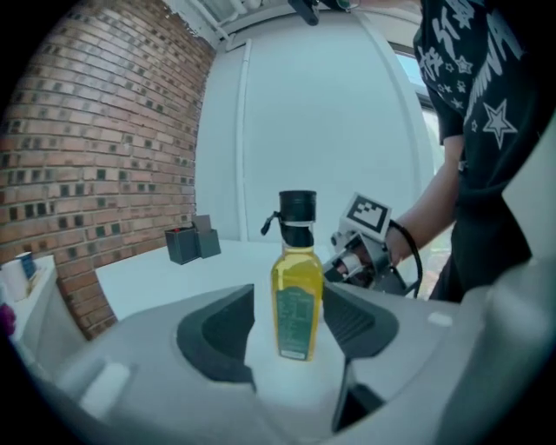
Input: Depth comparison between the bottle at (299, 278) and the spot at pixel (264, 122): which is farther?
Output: spot at pixel (264, 122)
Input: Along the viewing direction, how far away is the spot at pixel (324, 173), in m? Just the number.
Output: 0.575
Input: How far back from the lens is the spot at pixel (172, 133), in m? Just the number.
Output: 0.550
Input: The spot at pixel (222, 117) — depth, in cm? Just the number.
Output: 66.0
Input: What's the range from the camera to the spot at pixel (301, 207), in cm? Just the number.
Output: 8.7
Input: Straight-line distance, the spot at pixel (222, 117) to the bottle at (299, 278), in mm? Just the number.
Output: 982
